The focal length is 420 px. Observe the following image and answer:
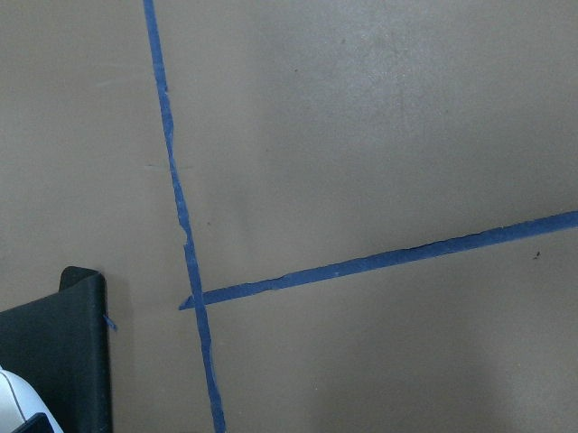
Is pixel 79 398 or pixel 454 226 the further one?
pixel 79 398

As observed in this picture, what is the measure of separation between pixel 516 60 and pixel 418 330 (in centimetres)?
19.7

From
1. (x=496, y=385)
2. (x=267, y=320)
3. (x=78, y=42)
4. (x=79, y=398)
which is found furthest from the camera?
(x=78, y=42)

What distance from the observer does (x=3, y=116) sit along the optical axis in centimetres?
41.1

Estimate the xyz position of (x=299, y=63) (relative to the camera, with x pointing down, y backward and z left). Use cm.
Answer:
(-11.9, -32.8, -0.7)

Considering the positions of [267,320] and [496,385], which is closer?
[496,385]

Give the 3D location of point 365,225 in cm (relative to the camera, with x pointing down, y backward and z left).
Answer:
(0.7, -30.5, -5.5)

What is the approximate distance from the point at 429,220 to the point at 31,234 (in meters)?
0.354

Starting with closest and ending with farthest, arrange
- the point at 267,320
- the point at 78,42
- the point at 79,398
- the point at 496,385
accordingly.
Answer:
1. the point at 496,385
2. the point at 267,320
3. the point at 79,398
4. the point at 78,42

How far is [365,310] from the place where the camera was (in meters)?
0.300

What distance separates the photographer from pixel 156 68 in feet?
1.195

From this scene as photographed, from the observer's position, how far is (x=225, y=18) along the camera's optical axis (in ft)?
1.146

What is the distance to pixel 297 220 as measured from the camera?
12.56 inches

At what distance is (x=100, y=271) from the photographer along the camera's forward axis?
1.199ft

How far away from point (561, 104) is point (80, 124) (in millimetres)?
387

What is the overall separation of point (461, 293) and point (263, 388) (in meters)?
0.161

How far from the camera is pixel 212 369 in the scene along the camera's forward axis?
12.97 inches

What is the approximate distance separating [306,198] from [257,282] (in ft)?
0.249

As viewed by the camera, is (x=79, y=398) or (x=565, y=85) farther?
(x=79, y=398)

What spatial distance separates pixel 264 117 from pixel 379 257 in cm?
14.2

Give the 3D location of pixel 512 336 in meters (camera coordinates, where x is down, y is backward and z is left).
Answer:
(0.080, -0.273, -0.146)

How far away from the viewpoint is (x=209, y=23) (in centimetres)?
35.3

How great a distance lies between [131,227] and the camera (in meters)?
0.360
